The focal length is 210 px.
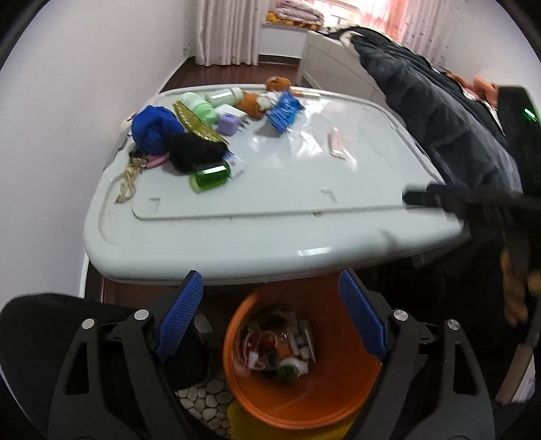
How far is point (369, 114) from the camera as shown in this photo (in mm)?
442

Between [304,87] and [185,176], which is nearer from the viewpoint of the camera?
[185,176]

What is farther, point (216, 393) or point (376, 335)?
point (216, 393)

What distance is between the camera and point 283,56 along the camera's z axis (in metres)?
1.517

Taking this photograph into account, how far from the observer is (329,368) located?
37.0 centimetres

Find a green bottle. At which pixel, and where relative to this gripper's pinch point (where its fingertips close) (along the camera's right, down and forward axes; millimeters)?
(210, 176), offset (-73, -87, 101)

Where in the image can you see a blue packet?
(284,110)

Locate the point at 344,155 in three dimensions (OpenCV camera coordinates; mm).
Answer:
(120, -109, 320)

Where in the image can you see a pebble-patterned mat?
(202, 402)

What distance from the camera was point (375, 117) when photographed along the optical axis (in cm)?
43.8

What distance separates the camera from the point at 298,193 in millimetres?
259

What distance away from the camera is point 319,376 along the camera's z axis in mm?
368

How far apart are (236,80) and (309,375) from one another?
169.3 cm

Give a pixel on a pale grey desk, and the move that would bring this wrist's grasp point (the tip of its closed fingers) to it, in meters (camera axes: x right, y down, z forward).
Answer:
(270,230), offset (-0.002, -0.024, 0.094)

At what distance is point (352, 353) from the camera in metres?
0.334

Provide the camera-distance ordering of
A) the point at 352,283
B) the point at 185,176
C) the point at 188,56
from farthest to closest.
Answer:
the point at 188,56
the point at 185,176
the point at 352,283

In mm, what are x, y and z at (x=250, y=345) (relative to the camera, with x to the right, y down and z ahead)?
(-51, 289, 417)

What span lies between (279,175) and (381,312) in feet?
0.743

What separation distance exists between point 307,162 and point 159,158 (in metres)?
0.214

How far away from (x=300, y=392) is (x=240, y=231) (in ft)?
1.300

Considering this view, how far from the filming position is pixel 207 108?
0.289 metres

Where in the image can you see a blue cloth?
(154, 127)

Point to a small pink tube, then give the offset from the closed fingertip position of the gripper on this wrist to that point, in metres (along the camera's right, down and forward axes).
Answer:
(336, 147), offset (0.111, -0.162, 0.201)
